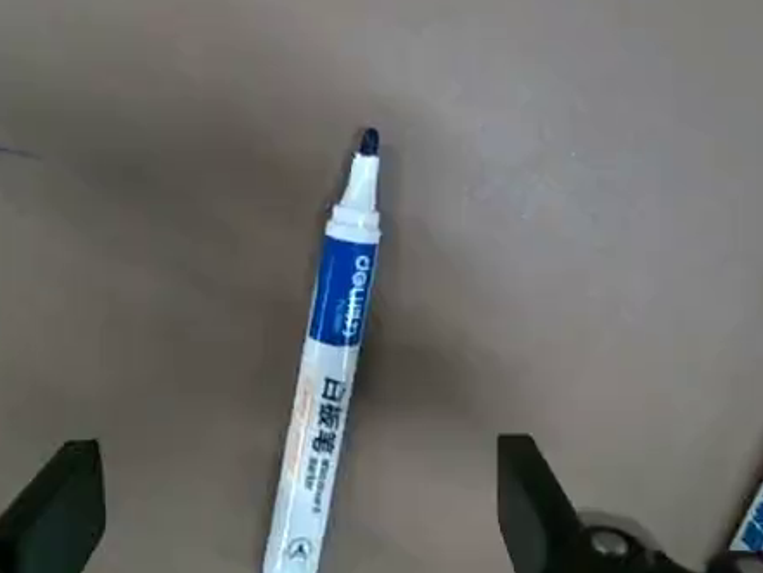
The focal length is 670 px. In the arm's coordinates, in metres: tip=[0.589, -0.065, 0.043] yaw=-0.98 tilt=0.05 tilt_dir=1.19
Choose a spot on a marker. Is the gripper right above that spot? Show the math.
Marker: pixel (326, 419)
Spot straight below the gripper: (314, 401)
Error right in the picture ≈ 0.003 m
Error up in the picture ≈ -0.004 m
Picture right, in the arm's axes = (cos(yaw), sin(yaw)) = (cos(-0.98), sin(-0.98)) = (0.557, -0.830)
Picture up, in the arm's axes = (-sin(yaw), cos(yaw)) = (0.830, 0.557)
Move = error right × picture right + error up × picture up = 0.003 × (0.557, -0.830) + (-0.004) × (0.830, 0.557) = (-0.002, -0.005) m
Target = tip + move = (0.589, -0.065) + (-0.002, -0.005) = (0.587, -0.070) m
Distance to move = √((-0.002)² + (-0.005)²) = 0.005 m
Lined up (within 0.02 m)? 0.005 < 0.02, so yes
